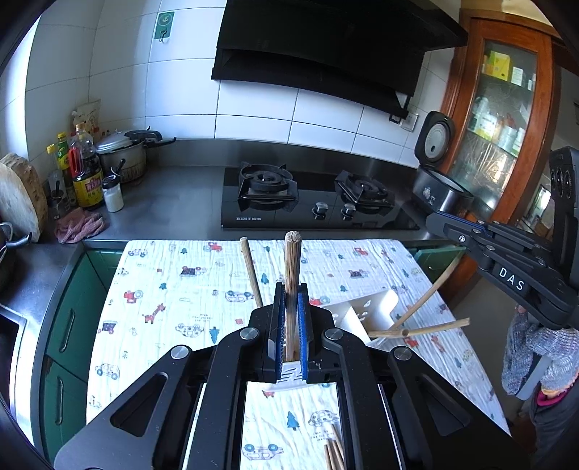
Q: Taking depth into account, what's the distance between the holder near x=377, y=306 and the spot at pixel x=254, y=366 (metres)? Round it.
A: I'd say 0.29 m.
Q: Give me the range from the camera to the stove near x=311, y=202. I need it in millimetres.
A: Its depth is about 792 mm.
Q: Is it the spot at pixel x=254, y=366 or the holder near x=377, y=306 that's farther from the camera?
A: The holder near x=377, y=306 is the more distant one.
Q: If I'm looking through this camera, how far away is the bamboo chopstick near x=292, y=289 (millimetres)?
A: Estimated at 112 mm.
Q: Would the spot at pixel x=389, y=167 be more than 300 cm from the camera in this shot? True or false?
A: False
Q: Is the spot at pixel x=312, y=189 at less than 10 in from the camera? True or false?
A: False
